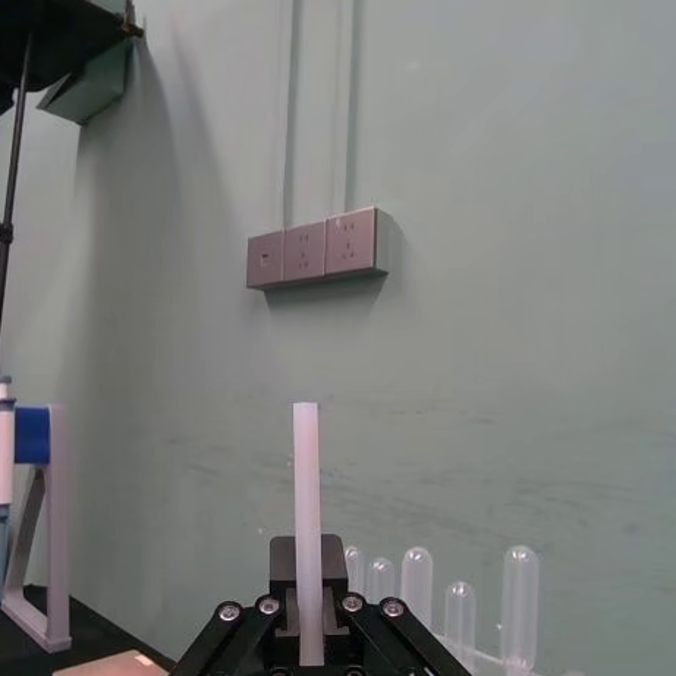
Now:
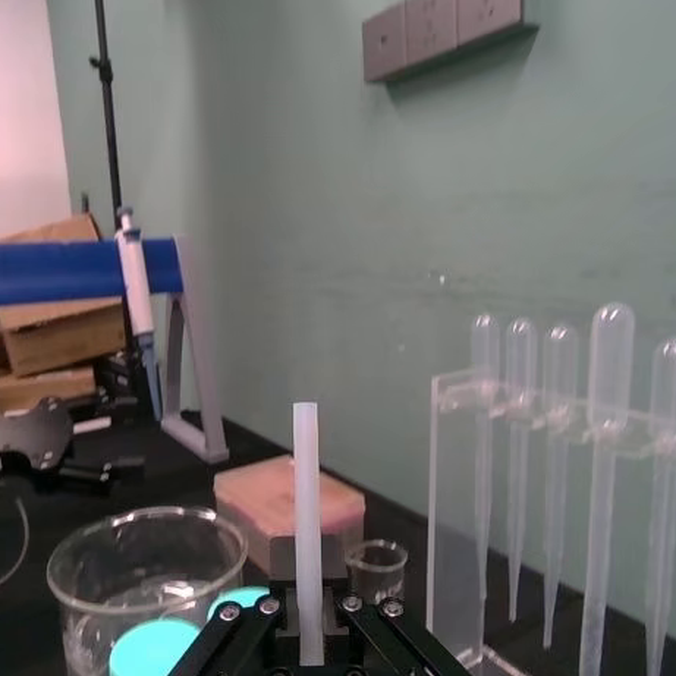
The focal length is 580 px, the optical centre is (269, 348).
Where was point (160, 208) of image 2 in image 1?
[36, 366]
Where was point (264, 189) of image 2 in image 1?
[144, 362]
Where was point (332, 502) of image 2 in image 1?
out of view
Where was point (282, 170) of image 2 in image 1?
[164, 347]
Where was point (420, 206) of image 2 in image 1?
[286, 400]
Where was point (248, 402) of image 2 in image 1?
[98, 575]
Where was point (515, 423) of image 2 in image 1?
hidden
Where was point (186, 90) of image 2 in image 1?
[82, 258]
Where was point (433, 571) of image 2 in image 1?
out of view
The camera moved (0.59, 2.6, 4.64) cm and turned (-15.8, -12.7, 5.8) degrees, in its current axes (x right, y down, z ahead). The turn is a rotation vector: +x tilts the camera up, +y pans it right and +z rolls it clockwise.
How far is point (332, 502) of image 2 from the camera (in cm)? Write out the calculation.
Match in image 1: out of view, so can't triangulate
Depth by eye: about 46.5 cm
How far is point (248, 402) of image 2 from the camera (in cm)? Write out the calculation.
Match in image 1: (98, 575)
Lens distortion: small
Corrected for the turn = (98, 575) rotated by (15.8, 12.7, -5.8) degrees = (252, 408)
Disparity in y = 408 - 402 = 6 px, too small to triangulate
Depth by eye: about 140.8 cm
